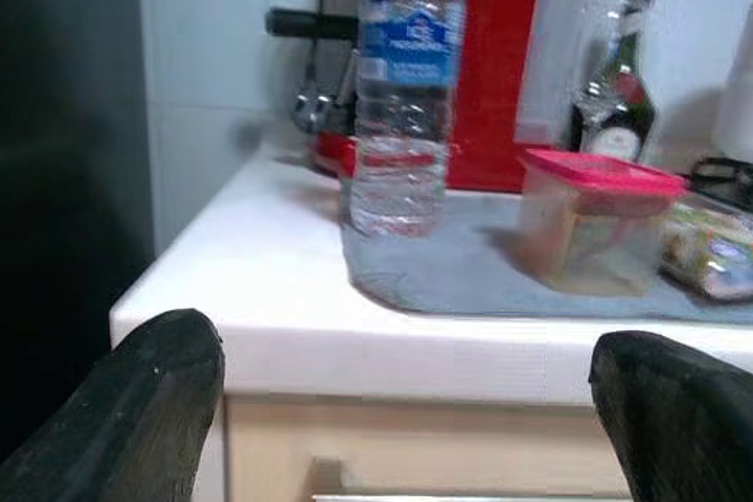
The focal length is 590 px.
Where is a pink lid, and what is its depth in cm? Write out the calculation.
Location: (590, 172)
Edges: (526, 164), (685, 184)
Apparent size = √((685 - 526)² + (184 - 164)²) = 160 px
Physical size ≈ 8.6 cm
Distance = focal length × physical size / apparent size = 590 × 8.6 / 160 = 31.7 cm
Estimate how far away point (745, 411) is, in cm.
6.7
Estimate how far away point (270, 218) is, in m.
0.422
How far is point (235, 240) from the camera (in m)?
0.365
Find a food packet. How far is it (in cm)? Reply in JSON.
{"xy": [719, 253], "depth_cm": 31.5}
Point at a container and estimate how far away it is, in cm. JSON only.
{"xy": [590, 209], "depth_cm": 29.6}
